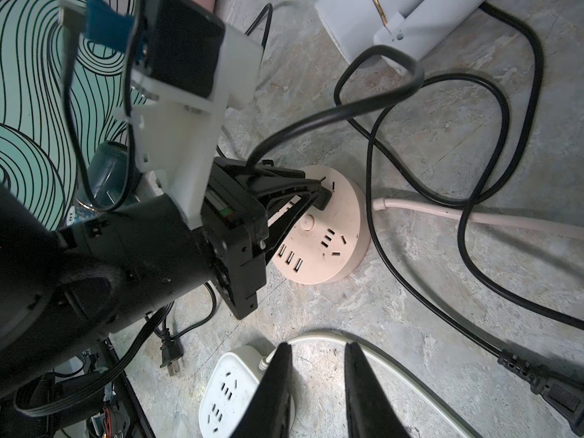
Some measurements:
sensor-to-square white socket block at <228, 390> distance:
26.3 cm
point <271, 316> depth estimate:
28.2 cm
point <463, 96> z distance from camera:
19.6 cm
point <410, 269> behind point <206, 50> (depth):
9.7 cm
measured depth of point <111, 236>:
12.7 cm
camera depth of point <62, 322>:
11.2 cm
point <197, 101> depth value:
11.2 cm
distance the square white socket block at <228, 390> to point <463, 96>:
34.2 cm
